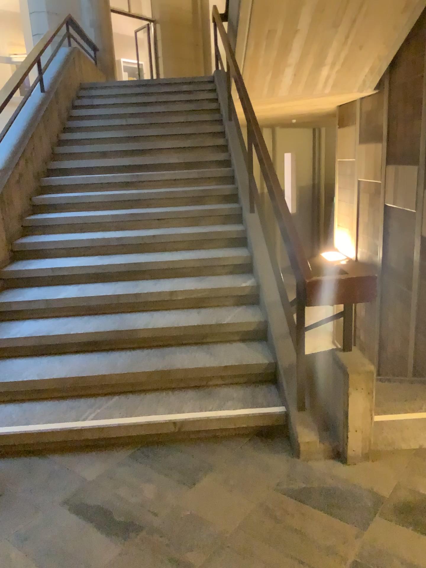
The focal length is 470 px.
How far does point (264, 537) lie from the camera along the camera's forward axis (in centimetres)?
190

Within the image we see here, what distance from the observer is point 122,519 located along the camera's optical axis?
203 cm

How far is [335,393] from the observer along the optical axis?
257 centimetres

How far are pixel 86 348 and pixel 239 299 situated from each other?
1115 mm

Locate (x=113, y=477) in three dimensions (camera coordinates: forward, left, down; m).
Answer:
(2.30, 0.48, 0.97)

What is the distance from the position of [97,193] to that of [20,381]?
2108 mm

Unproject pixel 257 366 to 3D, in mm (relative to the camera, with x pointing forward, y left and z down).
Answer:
(2887, -278, 542)

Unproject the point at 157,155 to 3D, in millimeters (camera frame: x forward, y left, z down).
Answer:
(4941, 573, -1286)

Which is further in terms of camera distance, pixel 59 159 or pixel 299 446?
pixel 59 159

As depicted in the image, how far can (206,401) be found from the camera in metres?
2.69

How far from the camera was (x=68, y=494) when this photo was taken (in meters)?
2.19

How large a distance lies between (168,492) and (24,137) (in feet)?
11.5

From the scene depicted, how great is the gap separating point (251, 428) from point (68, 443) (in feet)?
3.24

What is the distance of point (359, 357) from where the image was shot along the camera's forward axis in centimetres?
232

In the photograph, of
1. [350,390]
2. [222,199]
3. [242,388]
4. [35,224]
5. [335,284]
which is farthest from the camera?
[222,199]

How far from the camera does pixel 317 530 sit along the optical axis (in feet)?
6.28

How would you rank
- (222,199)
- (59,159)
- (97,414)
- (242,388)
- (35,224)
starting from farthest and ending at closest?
1. (59,159)
2. (222,199)
3. (35,224)
4. (242,388)
5. (97,414)

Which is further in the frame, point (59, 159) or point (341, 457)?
point (59, 159)

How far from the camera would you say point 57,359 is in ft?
9.94

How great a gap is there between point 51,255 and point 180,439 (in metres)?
1.97

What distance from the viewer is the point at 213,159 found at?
491cm

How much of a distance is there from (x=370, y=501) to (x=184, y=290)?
189 cm

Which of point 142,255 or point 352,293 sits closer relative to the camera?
point 352,293
